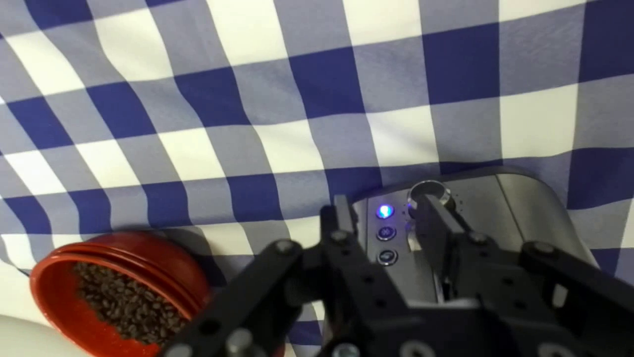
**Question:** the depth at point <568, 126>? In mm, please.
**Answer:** Around 226 mm

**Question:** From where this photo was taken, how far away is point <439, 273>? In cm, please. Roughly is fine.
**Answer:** Around 15 cm

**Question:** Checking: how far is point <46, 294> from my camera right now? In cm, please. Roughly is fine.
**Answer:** Around 32 cm

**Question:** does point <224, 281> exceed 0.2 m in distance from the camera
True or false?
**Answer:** True

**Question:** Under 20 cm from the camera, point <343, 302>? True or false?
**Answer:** True

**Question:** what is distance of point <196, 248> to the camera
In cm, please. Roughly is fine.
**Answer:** Around 34 cm

